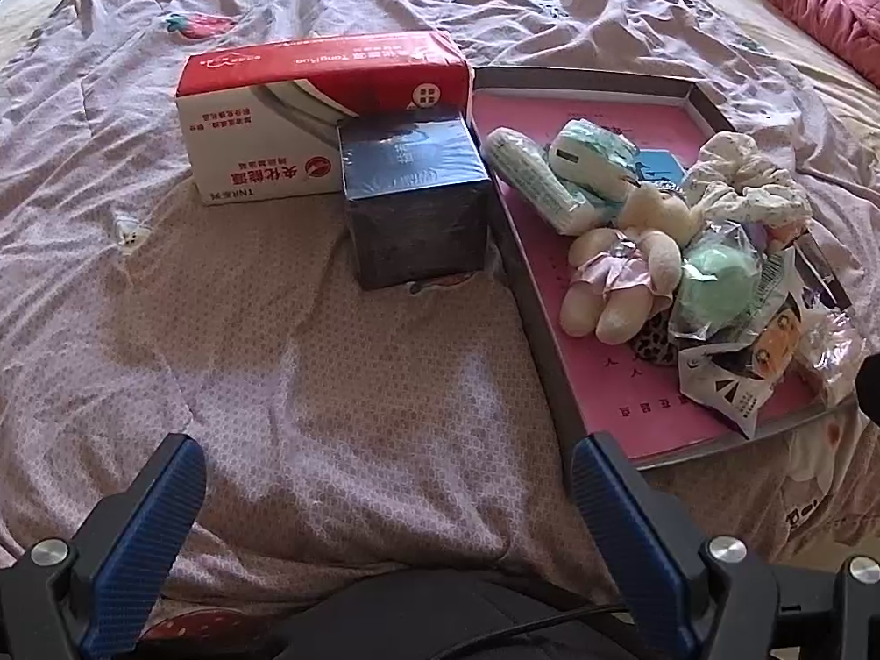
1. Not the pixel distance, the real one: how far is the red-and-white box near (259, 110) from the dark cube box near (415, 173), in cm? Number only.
10.3
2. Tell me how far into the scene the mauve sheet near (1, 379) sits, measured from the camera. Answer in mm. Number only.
248
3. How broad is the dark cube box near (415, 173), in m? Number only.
0.074
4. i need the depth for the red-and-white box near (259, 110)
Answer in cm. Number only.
29.6
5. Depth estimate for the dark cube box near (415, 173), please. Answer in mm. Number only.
272
